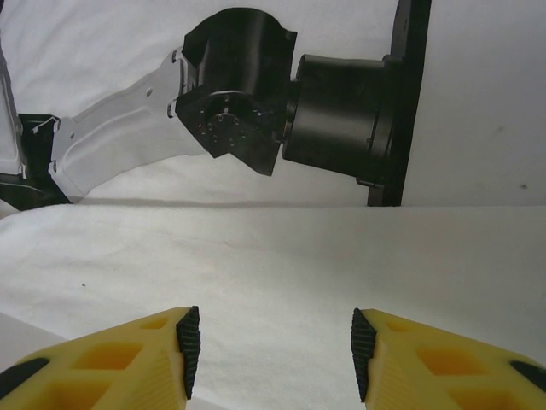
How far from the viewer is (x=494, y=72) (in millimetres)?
99

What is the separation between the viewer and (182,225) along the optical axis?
15.2 centimetres

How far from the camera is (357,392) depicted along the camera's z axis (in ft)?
0.41

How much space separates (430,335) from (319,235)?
58 millimetres

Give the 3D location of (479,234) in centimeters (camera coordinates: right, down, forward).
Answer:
(6.5, 0.9, 10.4)

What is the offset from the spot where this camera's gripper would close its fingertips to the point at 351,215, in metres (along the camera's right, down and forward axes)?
(0.027, -0.030, 0.026)

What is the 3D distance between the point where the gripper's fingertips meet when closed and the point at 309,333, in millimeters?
42

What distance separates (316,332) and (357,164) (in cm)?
6.6

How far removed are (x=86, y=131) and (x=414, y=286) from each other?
6.68 inches

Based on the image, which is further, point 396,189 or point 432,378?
point 396,189

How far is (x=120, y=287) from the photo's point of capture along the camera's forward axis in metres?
0.17

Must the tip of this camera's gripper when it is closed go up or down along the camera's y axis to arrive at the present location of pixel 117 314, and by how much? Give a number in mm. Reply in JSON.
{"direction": "down", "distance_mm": 24}

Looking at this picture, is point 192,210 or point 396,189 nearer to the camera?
point 396,189

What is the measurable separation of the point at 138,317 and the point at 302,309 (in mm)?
88

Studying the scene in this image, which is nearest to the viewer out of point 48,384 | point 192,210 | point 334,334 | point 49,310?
point 48,384

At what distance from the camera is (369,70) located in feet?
0.37

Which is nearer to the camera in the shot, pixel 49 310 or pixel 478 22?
pixel 478 22

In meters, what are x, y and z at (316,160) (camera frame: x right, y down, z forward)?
(0.016, -0.017, 0.124)

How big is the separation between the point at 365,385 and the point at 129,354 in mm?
57

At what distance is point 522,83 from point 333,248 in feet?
0.25

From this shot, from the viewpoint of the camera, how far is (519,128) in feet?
0.32

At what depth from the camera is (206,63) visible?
0.14 meters

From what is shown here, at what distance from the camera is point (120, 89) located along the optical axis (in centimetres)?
16.1

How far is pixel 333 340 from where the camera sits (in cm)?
12.7

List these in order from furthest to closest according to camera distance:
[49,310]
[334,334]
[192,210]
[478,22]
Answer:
[49,310], [192,210], [334,334], [478,22]

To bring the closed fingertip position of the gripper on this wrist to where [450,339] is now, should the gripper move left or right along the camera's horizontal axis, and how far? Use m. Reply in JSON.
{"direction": "right", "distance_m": 0.037}

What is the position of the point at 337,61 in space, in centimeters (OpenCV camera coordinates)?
(2.3, -5.1, 11.8)
